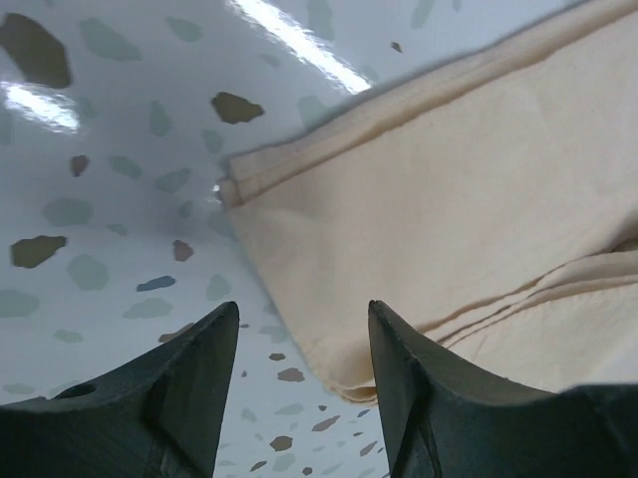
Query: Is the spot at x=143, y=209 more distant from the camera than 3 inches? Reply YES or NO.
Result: YES
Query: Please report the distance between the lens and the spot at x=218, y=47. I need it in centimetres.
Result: Roughly 13.2 centimetres from the viewpoint.
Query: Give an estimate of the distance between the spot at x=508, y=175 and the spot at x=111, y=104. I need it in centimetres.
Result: It comes to 19.7 centimetres.
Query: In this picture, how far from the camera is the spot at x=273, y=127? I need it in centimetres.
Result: Roughly 15.5 centimetres.
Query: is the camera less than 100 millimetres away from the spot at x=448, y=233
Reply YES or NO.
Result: NO
